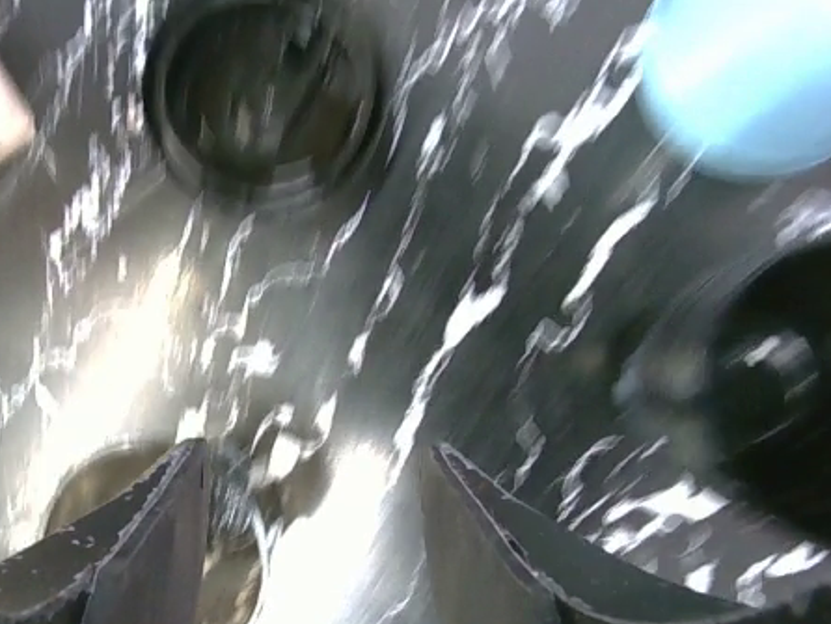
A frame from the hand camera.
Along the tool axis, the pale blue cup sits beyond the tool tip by 143 millimetres.
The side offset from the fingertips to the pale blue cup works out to 148 millimetres right.
